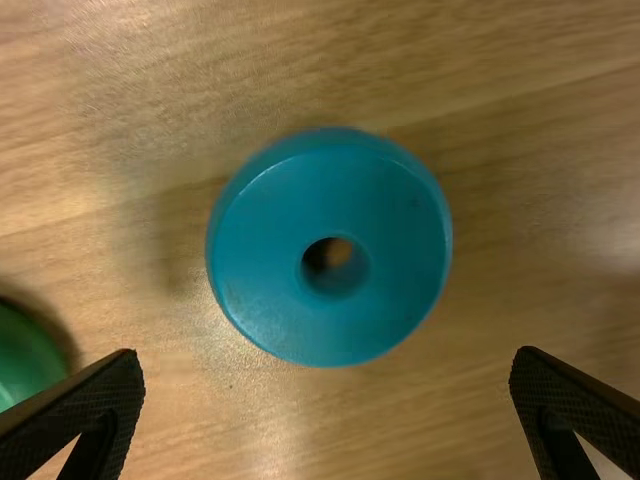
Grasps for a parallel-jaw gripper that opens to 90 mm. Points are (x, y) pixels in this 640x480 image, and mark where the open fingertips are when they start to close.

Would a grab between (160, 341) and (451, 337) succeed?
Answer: No

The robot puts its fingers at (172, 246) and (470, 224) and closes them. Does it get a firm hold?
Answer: Yes

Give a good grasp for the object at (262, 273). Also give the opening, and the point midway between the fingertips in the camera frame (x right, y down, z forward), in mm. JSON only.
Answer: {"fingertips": [[178, 271], [476, 211]], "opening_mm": 82, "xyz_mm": [1, 1, 105]}

